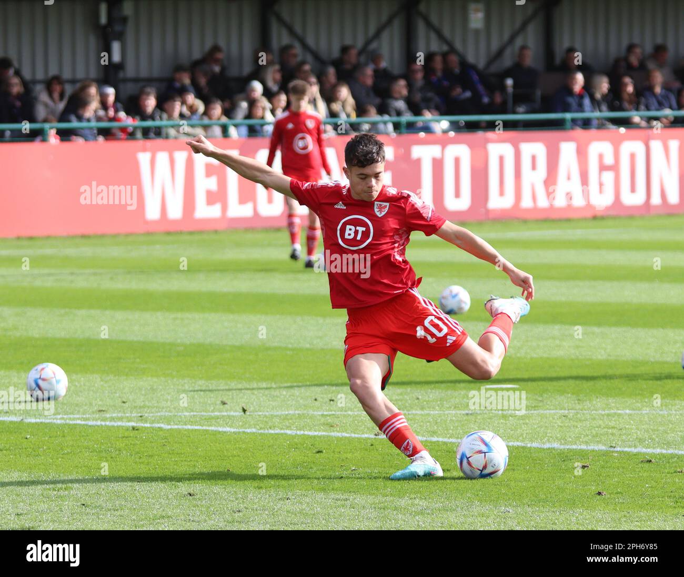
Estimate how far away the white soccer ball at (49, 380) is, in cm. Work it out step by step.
Endpoints: (26, 382), (68, 382)
Physical span ≈ 28.6 cm
Span in the image = 68 − 26 = 42 px
Focal length ≈ 1370 px
Distance from the camera = focal length × physical span ÷ span in the image = 1370 × 28.6 ÷ 42 = 932.9 cm
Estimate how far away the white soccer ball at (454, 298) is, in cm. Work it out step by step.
Endpoints: (438, 300), (470, 300)
Physical span ≈ 31.4 cm
Span in the image = 470 − 438 = 32 px
Distance from the camera = focal length × physical span ÷ span in the image = 1370 × 31.4 ÷ 32 = 1344.3 cm
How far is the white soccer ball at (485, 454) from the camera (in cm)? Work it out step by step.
Endpoints: (456, 454), (508, 454)
Physical span ≈ 27.0 cm
Span in the image = 508 − 456 = 52 px
Distance from the camera = focal length × physical span ÷ span in the image = 1370 × 27.0 ÷ 52 = 711.3 cm
